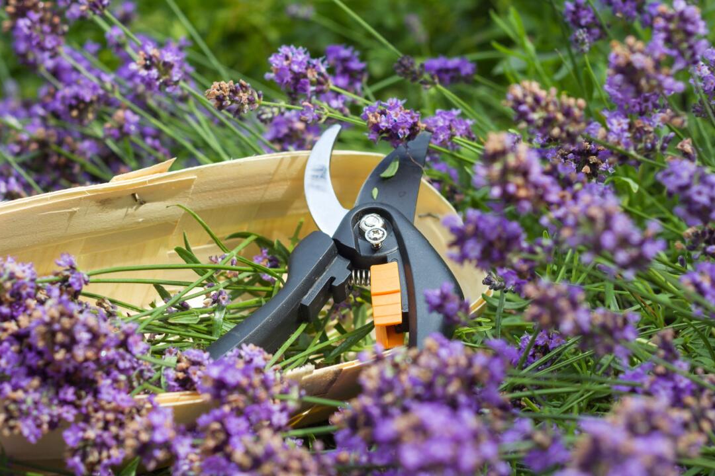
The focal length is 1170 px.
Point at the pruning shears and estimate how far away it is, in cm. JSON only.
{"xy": [358, 255], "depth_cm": 69.9}
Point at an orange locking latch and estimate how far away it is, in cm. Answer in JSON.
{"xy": [386, 303], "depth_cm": 67.6}
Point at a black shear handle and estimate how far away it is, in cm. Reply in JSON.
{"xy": [292, 297], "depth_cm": 67.2}
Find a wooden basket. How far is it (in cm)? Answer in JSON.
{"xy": [150, 240], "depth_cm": 75.2}
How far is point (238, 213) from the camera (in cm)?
77.4
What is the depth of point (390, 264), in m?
0.69
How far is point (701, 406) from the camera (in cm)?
53.4
